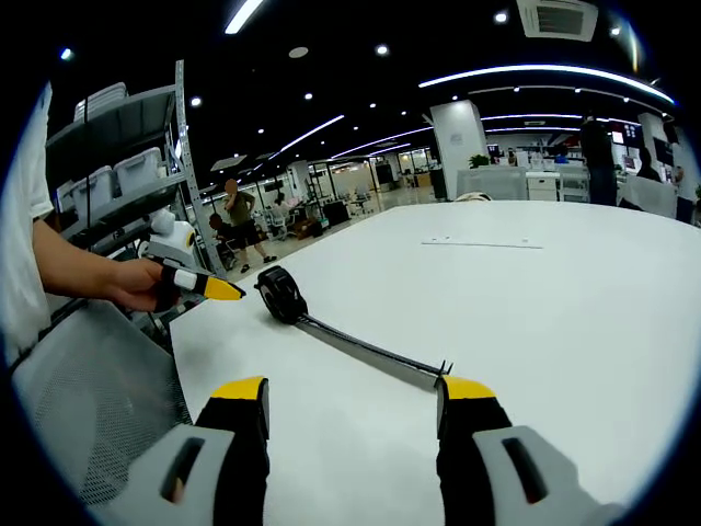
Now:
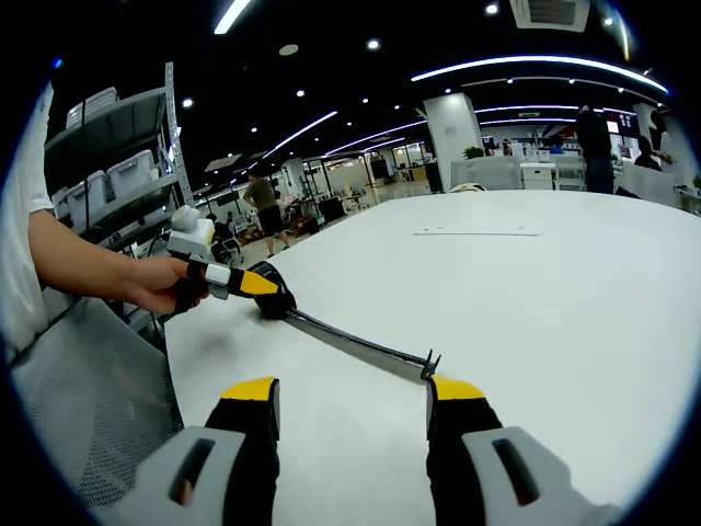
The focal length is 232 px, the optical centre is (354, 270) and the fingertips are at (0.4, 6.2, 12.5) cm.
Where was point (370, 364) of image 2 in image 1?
[383, 372]
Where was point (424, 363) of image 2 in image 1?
[437, 372]
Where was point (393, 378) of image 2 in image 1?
[406, 386]
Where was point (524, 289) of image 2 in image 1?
[528, 301]
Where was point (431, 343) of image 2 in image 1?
[442, 354]
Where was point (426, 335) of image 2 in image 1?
[437, 345]
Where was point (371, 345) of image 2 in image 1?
[386, 353]
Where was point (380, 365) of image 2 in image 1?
[393, 373]
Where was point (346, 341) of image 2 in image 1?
[359, 348]
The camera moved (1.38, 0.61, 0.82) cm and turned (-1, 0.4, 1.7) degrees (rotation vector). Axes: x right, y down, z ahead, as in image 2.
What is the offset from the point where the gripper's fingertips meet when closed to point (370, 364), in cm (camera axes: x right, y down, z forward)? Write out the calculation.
In image 1: (383, 372)
Lens distortion: small
Without the rotation = (383, 372) rotated by (1, -0.4, -1.7) degrees = (384, 366)
Disparity in x = 384 - 370 = 14 px
Pixels from centre = 384 - 354 = 30 px
Depth = (focal length × move right - pixels from centre × move ahead) / disparity = (232 × 1.38 - 30 × 0.82) / 14 = (320.16 - 24.6) / 14 = 295.56 / 14 = 21.1 cm
Right of the camera ≈ 1.6 cm
Down from the camera ≈ 9.1 cm
From the fingertips = (right, down, depth) - fingertips = (1.6, 9.1, 21.1) - (0.4, 6.2, 12.5) = (1.2, 2.9, 8.6) cm
Would the fingertips close on that exact spot? no
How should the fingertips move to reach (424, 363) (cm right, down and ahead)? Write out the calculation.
In image 1: (437, 372)
Lens distortion: too large to triangulate
Estimated depth ≈ 17.9 cm
Right of the camera ≈ 5.9 cm
Down from the camera ≈ 7.9 cm
From the fingertips = (right, down, depth) - fingertips = (5.9, 7.9, 17.9) - (0.4, 6.2, 12.5) = (5.5, 1.7, 5.4) cm
Would the fingertips close on that exact spot? no
